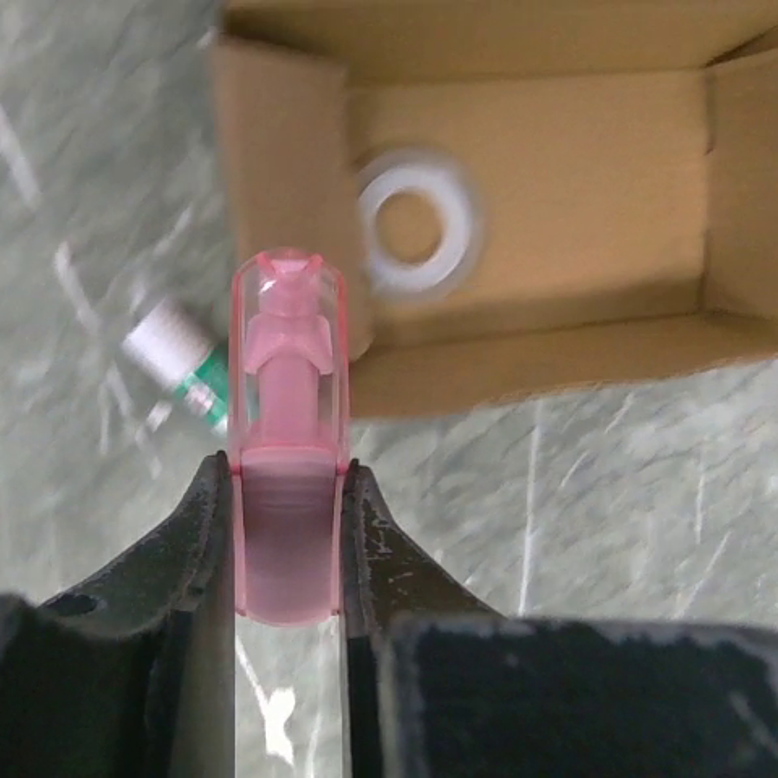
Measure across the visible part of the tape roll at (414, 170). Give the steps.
True span: about 5.0 cm
Edge pixels: (420, 149), (420, 297)
Span in pixels = 297 - 149 = 148 px
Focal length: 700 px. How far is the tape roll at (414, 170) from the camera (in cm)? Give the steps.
Depth = focal length * true span / span in pixels = 700 * 5.0 / 148 = 23.6 cm
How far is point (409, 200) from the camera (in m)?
0.235
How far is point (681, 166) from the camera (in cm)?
25.3
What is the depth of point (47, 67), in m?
0.211
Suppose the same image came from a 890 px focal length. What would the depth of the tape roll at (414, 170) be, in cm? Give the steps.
Depth = focal length * true span / span in pixels = 890 * 5.0 / 148 = 30.1 cm
